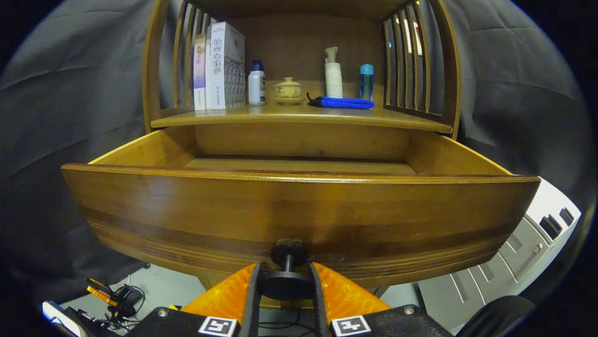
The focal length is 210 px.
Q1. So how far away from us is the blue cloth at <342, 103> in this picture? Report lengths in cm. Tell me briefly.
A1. Roughly 46.2 cm.

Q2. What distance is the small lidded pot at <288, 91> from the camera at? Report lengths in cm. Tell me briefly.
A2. 49.6 cm or so.

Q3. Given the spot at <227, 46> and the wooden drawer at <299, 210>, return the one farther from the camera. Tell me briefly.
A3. The spot at <227, 46> is farther.

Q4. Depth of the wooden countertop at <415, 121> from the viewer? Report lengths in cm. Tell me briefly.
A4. 31.1 cm, roughly.

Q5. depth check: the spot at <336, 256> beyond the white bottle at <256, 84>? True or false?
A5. false

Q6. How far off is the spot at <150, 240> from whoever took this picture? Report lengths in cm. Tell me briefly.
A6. The depth is 16.4 cm.

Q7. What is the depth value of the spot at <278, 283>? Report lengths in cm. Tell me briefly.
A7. 11.4 cm.

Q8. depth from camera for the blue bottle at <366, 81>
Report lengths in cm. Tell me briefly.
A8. Estimated at 50.5 cm.

